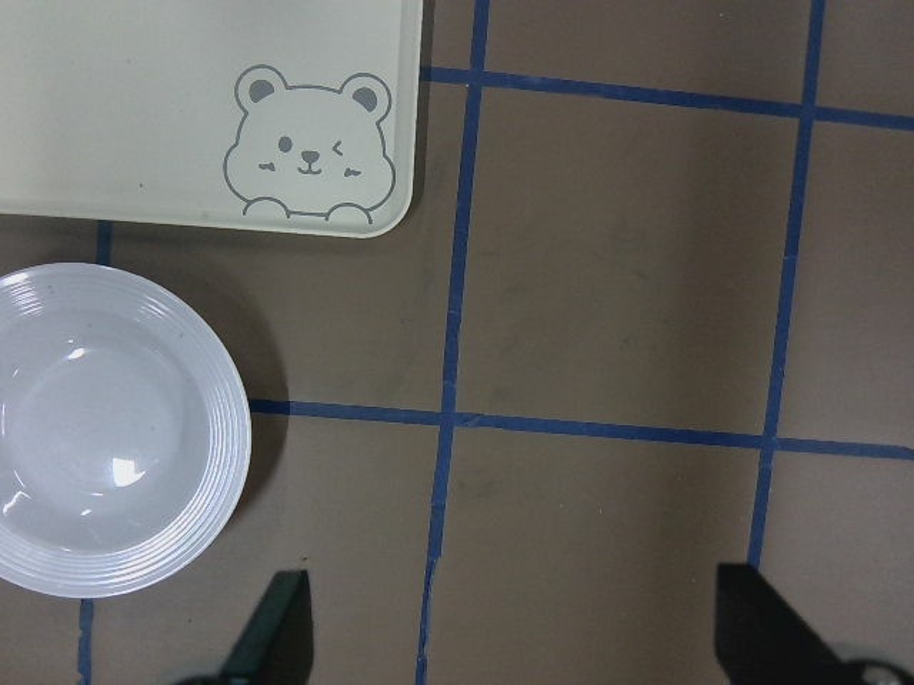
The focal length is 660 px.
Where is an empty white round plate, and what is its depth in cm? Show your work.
Pixel: (99, 428)
Edge pixels: (125, 273), (125, 594)
Size in the image = 594 - 273 = 321 px
True size ≈ 21.6 cm
Depth = focal length * true size / size in the image = 660 * 21.6 / 321 = 44.4 cm
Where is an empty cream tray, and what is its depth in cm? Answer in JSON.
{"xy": [144, 99], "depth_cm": 44.7}
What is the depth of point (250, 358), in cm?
46.7
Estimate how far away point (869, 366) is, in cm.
49.1
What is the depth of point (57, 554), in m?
0.446
